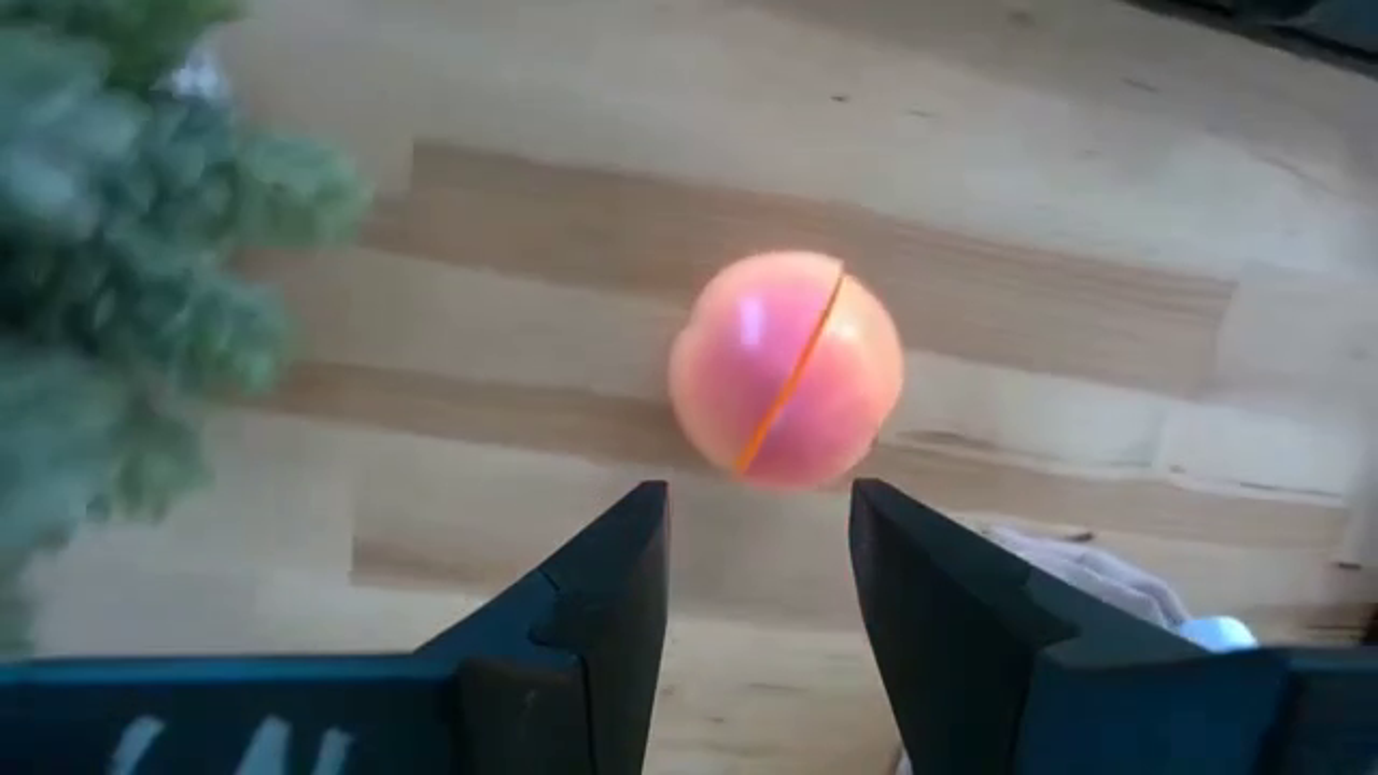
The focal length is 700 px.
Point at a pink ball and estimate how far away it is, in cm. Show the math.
Position in the image: (786, 356)
Edge pixels: (732, 473), (841, 268)
Size in pixels = sqrt((841 - 732)^2 + (473 - 268)^2) = 232 px
Physical size ≈ 5.1 cm
Depth = focal length * physical size / size in pixels = 700 * 5.1 / 232 = 15.4 cm
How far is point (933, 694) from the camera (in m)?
0.076
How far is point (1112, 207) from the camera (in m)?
0.191
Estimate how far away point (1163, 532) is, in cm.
21.9
